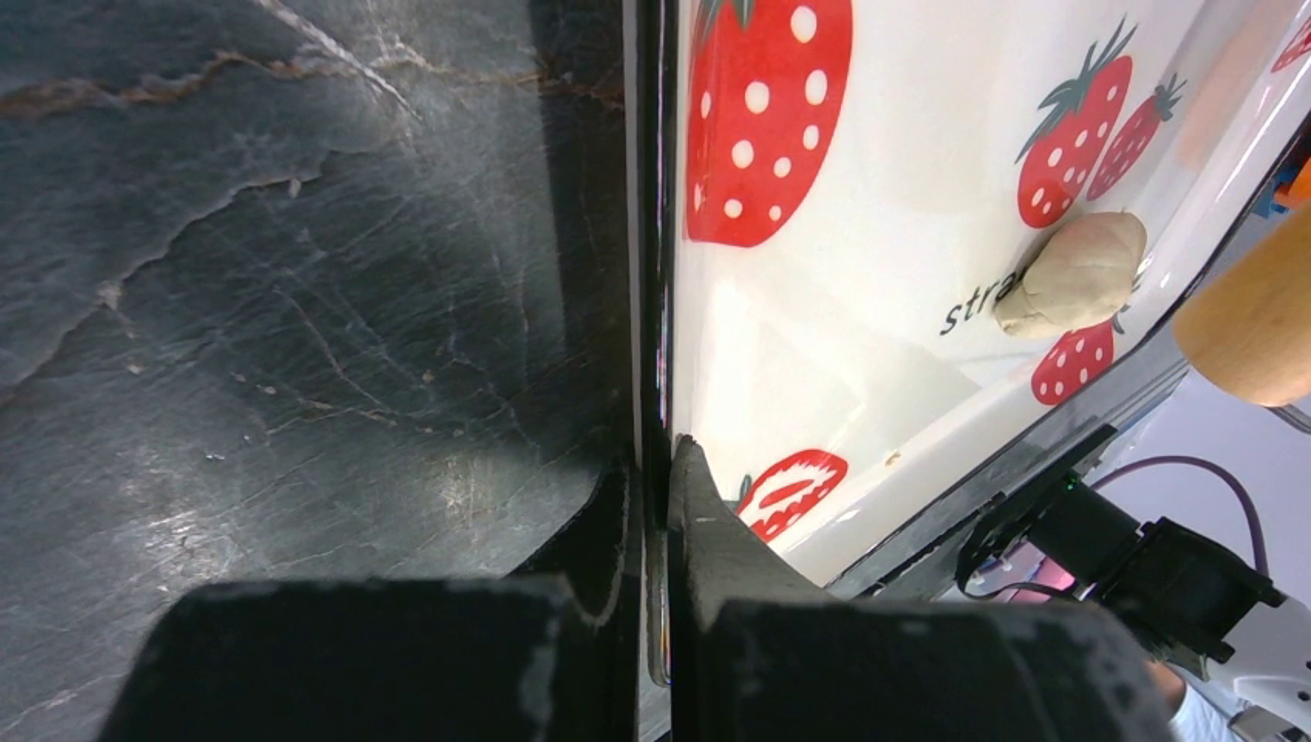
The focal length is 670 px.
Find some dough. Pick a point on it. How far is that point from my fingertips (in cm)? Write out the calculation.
Where the fingertips would meet: pixel (657, 457), depth ≈ 14.9 cm
Dough: pixel (1072, 292), depth ≈ 21.9 cm
Ahead = object depth − fingertip depth = 21.9 − 14.9 = 7.0 cm
Right of the fingertips ≈ 13.5 cm
Down from the fingertips ≈ -4.5 cm
Straight-line distance = √(ahead² + right² + down²) = √(7.0² + 13.5² + (-4.5)²) = 15.9 cm
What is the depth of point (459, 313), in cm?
10.1
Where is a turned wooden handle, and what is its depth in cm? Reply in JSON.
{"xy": [1245, 320], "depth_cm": 18.9}
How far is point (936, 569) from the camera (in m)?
0.444
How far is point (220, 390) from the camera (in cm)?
8.6
